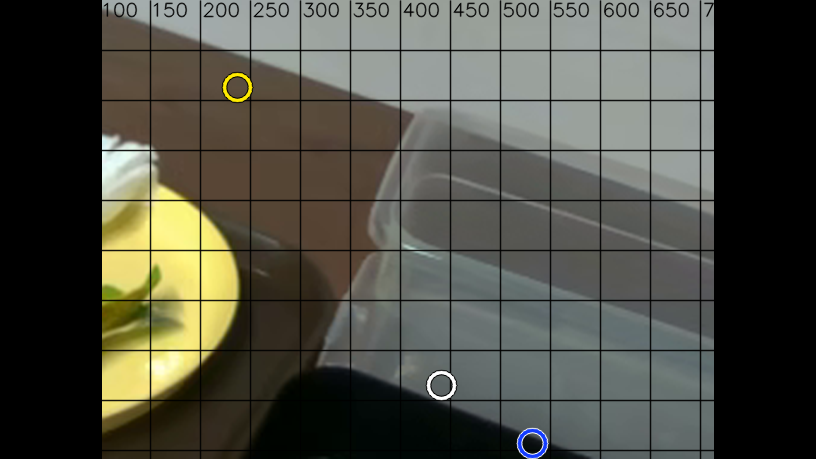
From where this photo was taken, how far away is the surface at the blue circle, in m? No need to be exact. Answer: approx. 0.29 m
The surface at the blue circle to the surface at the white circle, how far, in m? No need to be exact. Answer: approx. 0.04 m
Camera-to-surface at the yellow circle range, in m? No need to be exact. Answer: approx. 0.58 m
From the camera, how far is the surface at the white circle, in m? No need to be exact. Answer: approx. 0.32 m
